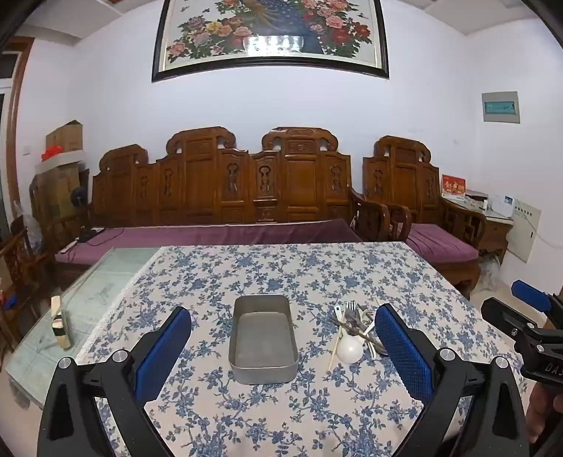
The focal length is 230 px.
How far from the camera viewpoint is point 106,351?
1.142 ft

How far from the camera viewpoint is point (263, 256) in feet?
2.703

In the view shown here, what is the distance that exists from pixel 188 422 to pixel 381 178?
1715 mm

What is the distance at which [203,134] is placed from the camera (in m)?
1.453

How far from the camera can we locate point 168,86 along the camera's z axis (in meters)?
1.337

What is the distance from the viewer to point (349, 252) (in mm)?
853

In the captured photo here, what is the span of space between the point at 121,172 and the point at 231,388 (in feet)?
5.953

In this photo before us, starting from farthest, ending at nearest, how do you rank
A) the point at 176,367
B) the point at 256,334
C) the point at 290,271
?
the point at 290,271
the point at 256,334
the point at 176,367

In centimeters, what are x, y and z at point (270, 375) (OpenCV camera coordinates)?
(-2.0, 24.6, 32.7)

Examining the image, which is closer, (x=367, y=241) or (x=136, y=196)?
(x=367, y=241)

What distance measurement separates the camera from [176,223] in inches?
59.98

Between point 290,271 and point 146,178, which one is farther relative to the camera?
point 146,178

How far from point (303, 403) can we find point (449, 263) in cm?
116.1

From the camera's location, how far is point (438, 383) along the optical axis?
0.048m

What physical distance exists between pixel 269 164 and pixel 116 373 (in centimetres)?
154.6

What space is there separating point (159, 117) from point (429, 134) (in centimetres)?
212.6

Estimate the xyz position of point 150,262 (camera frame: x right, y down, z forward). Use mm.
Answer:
(-498, 121, 759)

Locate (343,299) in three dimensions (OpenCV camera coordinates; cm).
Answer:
(16.7, 19.1, 57.7)

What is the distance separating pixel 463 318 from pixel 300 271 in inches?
21.06

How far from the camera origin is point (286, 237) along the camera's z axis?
127.9 centimetres

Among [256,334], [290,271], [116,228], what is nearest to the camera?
[256,334]

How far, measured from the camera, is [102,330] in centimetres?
40.4
